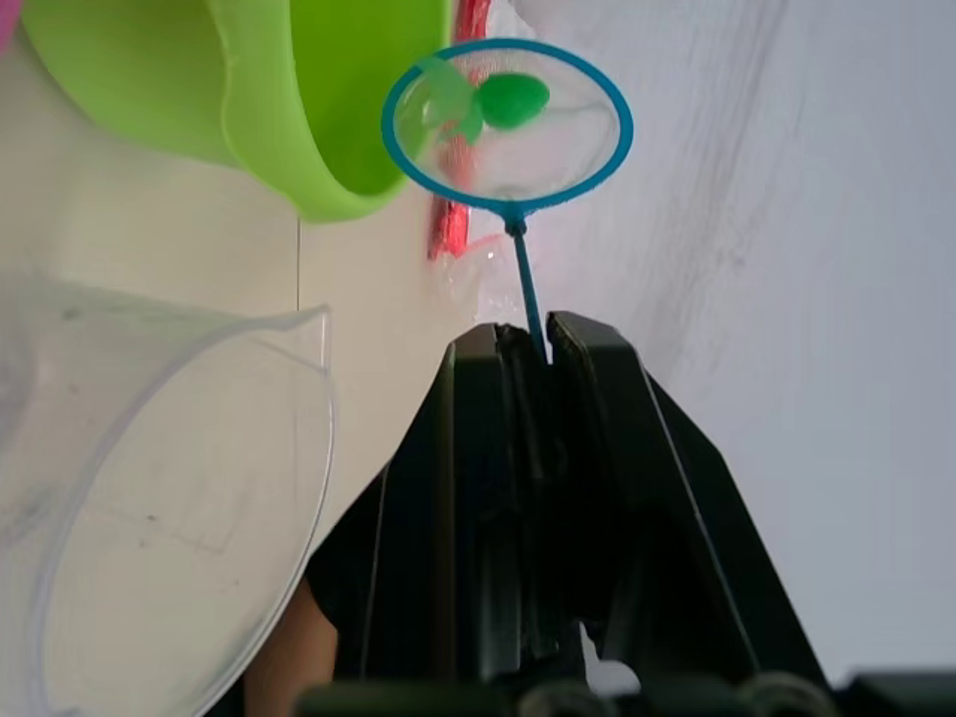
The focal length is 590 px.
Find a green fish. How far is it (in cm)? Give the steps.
Pixel: (513, 100)
Opposite edges: (429, 96), (535, 116)
Size in the image = √((535 − 429)² + (116 − 96)²) = 108 px
True size ≈ 3.3 cm
Depth = focal length × true size / size in the image = 590 × 3.3 / 108 = 18.0 cm
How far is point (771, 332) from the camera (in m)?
0.688
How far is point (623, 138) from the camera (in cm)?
17.7
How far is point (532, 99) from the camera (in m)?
0.175
